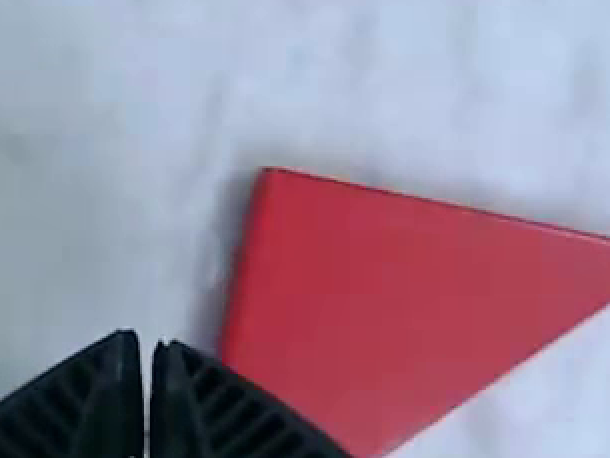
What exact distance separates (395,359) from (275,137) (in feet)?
0.14

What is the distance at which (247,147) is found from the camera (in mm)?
147

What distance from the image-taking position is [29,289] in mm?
141

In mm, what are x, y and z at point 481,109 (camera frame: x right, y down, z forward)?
(29, -20, 153)

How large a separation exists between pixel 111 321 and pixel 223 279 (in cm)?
1.9

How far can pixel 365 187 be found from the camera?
0.490 feet

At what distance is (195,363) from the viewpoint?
12.1 cm

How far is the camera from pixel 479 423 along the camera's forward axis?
0.15 metres

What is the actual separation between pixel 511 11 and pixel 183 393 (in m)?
0.09

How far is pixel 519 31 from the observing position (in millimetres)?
154

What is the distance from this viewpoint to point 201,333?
14.5 cm

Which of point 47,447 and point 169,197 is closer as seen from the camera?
point 47,447

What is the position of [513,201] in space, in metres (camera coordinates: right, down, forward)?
(0.034, -0.004, 0.153)

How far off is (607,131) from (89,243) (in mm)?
87

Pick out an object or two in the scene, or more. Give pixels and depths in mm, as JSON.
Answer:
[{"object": "red triangle", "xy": [391, 323], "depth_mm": 149}]

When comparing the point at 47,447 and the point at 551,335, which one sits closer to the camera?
the point at 47,447

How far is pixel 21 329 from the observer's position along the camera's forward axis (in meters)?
0.14
